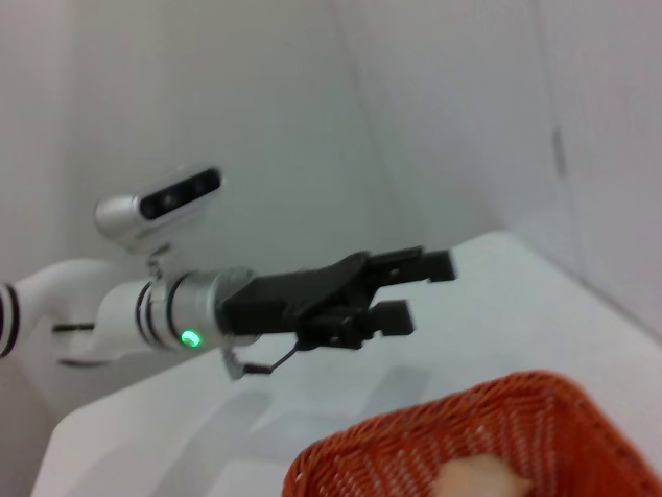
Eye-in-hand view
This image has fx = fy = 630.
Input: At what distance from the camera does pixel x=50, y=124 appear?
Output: 91.9 cm.
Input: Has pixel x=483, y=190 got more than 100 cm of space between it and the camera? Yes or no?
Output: No
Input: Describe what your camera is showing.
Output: A white robot arm with a black two-fingered gripper and a camera mounted on it reaches over a white table, with a red woven container holding a pale object in the foreground.
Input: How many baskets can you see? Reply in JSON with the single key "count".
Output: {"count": 1}
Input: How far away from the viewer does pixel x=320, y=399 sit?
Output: 66.9 cm or so.
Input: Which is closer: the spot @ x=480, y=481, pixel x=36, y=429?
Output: It looks like the spot @ x=480, y=481 is nearer.
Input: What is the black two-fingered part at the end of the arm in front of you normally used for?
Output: Gripping and picking up objects
